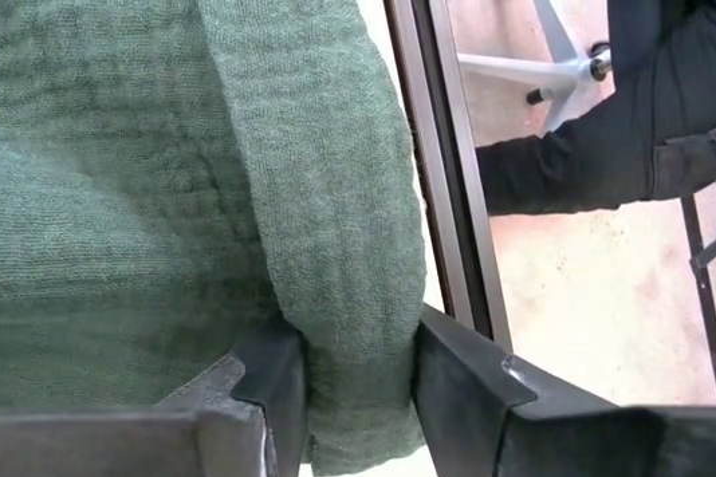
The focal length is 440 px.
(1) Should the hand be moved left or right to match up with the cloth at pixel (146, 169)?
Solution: Left.
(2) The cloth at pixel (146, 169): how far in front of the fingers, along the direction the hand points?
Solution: Approximately 0.3 inches.
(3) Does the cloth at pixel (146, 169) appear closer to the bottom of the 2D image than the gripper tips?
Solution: No.
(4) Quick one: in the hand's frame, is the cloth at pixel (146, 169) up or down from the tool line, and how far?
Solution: Up by 1.4 inches.
